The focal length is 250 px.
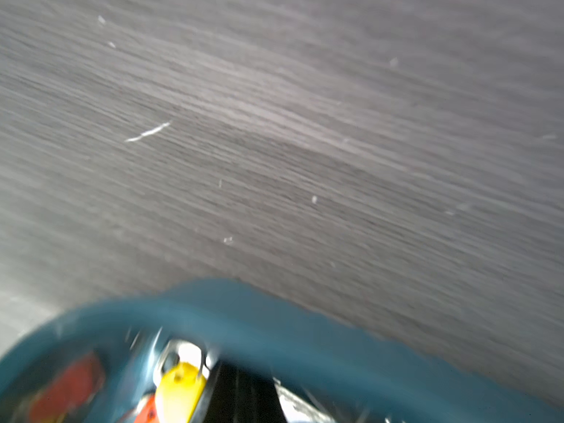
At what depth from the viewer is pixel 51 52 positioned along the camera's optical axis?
108mm

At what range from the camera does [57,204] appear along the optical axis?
0.109 m

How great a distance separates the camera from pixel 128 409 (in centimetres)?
11.1

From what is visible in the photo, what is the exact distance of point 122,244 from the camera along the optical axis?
11.0 centimetres

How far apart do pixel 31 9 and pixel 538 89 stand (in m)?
0.229

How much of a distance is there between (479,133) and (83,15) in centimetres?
18.4

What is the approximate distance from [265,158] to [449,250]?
0.085 meters

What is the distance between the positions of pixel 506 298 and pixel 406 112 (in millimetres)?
81

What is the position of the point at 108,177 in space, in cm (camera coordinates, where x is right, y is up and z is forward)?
(-8.4, 1.5, 10.9)

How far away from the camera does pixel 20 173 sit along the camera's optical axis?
109 millimetres

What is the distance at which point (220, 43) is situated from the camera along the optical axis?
108mm

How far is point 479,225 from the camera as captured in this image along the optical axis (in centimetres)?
11.1

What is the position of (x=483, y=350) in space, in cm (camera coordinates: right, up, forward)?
(8.2, -5.3, 11.2)

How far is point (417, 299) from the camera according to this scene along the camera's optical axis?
0.112 meters

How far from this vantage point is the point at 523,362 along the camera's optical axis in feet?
0.368

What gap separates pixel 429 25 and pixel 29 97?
187 mm

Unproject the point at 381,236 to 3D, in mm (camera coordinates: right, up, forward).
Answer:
(42, -10, 111)

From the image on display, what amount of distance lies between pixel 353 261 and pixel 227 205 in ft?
0.197
